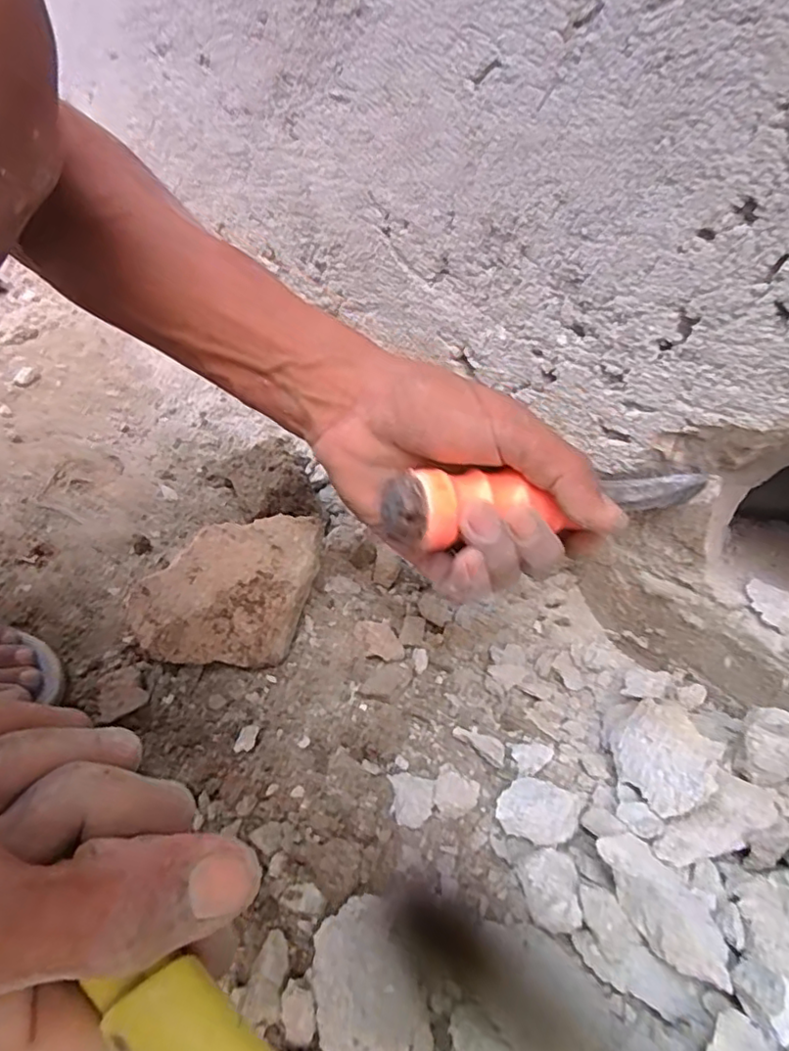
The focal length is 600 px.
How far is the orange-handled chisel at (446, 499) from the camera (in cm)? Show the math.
Edges: (383, 490), (701, 490)
Actual size ~ 14.9 cm
Size in pixels = 701 - 383 = 318 px
Depth = focal length * actual size / size in pixels = 600 * 14.9 / 318 = 28.1 cm
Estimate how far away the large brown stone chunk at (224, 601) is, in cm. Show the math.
Edges: (132, 592), (310, 591)
Actual size ~ 11.2 cm
Size in pixels = sqrt((310 - 132)**2 + (592 - 591)**2) = 178 px
Depth = focal length * actual size / size in pixels = 600 * 11.2 / 178 = 37.8 cm
